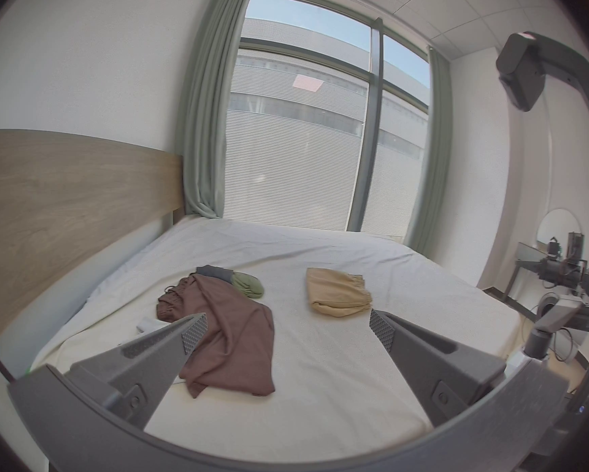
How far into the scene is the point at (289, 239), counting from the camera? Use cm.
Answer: The distance from the camera to the point at (289, 239) is 117.8 cm.
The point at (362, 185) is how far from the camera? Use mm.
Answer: The point at (362, 185) is at a depth of 1643 mm.
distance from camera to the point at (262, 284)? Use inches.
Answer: The estimated depth of the point at (262, 284) from the camera is 25.7 in.
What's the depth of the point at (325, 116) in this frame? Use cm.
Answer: The distance between the lens and the point at (325, 116) is 142.7 cm.
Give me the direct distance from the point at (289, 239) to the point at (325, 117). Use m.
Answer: A straight line from the point at (289, 239) to the point at (325, 117) would be 1.209 m long.
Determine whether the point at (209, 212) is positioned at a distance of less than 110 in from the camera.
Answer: Yes.
